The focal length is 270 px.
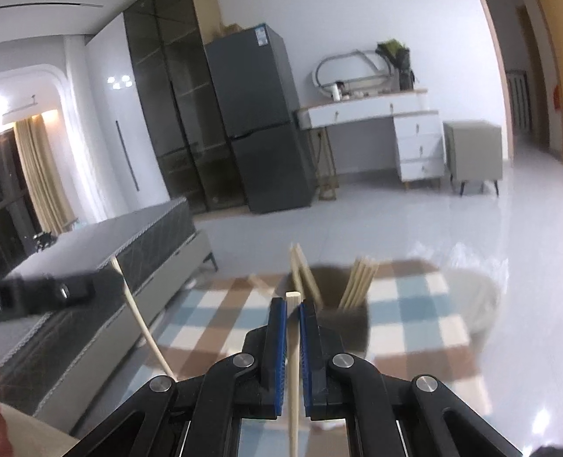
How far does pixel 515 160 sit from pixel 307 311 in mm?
2928

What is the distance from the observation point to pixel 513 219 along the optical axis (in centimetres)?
108.5

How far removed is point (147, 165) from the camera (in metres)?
2.267

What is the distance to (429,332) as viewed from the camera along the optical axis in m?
0.352

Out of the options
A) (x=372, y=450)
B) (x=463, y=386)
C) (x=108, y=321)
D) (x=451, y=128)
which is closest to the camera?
(x=372, y=450)

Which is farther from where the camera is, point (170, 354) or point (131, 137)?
point (131, 137)

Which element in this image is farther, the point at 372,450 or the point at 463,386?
the point at 463,386

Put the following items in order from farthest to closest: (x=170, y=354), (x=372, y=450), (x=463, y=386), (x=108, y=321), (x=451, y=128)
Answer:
1. (x=451, y=128)
2. (x=108, y=321)
3. (x=170, y=354)
4. (x=463, y=386)
5. (x=372, y=450)

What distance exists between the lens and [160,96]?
1.929 meters

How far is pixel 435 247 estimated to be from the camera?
3.619ft

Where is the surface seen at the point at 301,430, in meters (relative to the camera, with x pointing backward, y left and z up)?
(-0.271, -0.022, -0.253)

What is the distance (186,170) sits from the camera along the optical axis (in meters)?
2.190

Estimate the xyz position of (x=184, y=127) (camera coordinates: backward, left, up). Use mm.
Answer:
(-2008, 799, 826)

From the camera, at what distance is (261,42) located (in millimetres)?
1494

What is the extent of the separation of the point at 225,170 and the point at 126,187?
1203mm

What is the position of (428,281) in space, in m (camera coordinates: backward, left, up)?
(-0.458, -0.281, -0.100)

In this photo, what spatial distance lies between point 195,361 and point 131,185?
2.506 m

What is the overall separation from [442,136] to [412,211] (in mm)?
620

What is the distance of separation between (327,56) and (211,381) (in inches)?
90.86

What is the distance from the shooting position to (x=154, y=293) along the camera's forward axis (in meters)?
0.983

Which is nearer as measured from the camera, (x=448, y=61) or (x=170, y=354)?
(x=170, y=354)

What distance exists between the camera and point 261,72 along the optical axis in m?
1.591

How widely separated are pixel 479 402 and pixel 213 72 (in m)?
2.078
